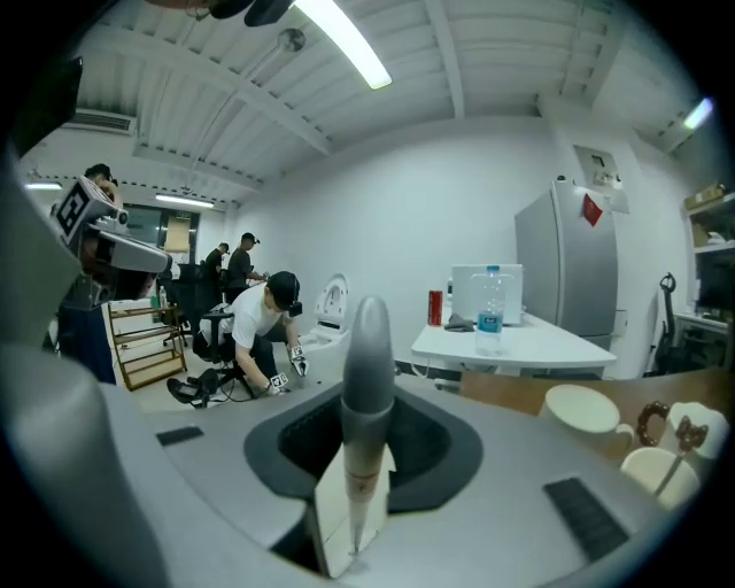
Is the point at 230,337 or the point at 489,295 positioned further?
the point at 230,337

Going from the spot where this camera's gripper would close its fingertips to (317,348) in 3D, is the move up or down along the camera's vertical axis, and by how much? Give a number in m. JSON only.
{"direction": "down", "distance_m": 0.435}

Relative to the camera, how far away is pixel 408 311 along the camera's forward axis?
1.664m

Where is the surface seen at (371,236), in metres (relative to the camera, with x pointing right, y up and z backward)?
(0.068, 0.591, -1.822)

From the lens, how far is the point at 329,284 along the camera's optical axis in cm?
179.7

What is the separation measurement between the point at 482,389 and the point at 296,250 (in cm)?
257.8

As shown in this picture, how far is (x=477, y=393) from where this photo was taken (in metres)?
0.272

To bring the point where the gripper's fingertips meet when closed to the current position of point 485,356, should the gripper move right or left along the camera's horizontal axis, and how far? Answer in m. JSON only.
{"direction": "right", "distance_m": 0.316}

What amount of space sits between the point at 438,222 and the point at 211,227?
4935 mm

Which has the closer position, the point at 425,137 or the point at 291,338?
the point at 291,338

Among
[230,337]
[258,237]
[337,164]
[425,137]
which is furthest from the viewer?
[258,237]

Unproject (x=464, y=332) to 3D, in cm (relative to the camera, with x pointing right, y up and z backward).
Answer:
(36.7, -15.5, -58.1)

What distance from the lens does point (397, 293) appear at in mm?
1708

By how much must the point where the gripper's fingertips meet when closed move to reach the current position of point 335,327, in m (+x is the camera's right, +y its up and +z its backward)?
(-0.275, -0.306, -1.528)

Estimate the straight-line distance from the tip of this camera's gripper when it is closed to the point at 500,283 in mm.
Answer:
432

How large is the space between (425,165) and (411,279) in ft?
3.901

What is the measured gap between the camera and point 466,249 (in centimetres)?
137.4

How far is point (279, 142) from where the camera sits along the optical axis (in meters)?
1.933

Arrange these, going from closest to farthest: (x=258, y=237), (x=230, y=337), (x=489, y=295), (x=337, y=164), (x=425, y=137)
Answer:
1. (x=489, y=295)
2. (x=230, y=337)
3. (x=425, y=137)
4. (x=337, y=164)
5. (x=258, y=237)

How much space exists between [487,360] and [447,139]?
2083 mm

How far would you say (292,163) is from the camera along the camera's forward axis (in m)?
2.470

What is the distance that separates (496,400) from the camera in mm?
240

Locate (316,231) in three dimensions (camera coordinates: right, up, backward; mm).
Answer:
(-652, 794, -2208)

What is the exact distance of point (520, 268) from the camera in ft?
1.890

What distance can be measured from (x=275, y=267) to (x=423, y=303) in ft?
7.804

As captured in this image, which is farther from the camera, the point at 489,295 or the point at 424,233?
the point at 424,233

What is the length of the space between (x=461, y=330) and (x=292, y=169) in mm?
3333
